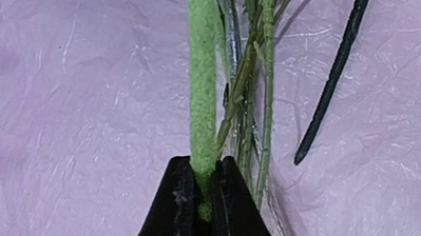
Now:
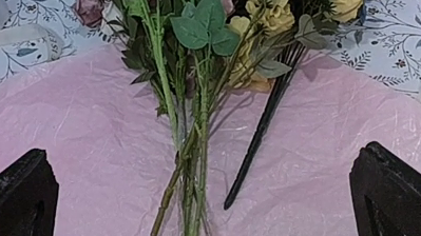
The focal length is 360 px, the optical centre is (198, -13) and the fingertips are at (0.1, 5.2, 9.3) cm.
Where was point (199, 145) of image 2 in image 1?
[259, 71]
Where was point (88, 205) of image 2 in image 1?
[113, 160]
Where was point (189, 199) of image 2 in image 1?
[246, 156]
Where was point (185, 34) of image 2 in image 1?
out of view
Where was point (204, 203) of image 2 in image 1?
[267, 158]
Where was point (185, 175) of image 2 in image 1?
[238, 123]
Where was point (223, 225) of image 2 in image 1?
[292, 188]
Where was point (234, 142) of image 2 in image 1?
[310, 57]
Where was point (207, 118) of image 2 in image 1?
[271, 30]
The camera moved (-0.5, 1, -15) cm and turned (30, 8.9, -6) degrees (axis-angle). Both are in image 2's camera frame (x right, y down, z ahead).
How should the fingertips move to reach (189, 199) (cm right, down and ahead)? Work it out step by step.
Same point in image 1: (246, 156)
Lens distortion: noticeable, but triangulation still works here
Without the rotation = (246, 156) rotated by (-30, -8.9, 6) degrees = (158, 505)
Parallax in y = 505 - 199 = 306 px
Pixels from centre = 505 - (-13) = 518 px
Depth = (focal length * move down - pixels from centre * move ahead) / parallax = (360 * 1 - 518 * (-15)) / 306 = (360 - (-7770)) / 306 = 8130 / 306 = 26.6 cm
Right of the camera ≈ -0.8 cm
Down from the camera ≈ 17.8 cm
From the fingertips = (right, down, depth) - fingertips = (-0.8, 17.8, 26.6) - (0.1, 5.2, 9.3) = (-0.9, 12.6, 17.3) cm
Between the fingers? no
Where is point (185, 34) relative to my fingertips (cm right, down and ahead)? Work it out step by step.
Same point in image 1: out of view, so can't triangulate
Estimated depth ≈ 35.4 cm
Right of the camera = (x - centre x) * depth / focal length = (185 - 198) * 35.4 / 360 = -1.3 cm
Down from the camera = (y - centre y) * depth / focal length = (34 - (-13)) * 35.4 / 360 = 4.6 cm
From the fingertips = (right, down, depth) - fingertips = (-1.3, 4.6, 35.4) - (0.1, 5.2, 9.3) = (-1.4, -0.6, 26.1) cm
Between the fingers? no
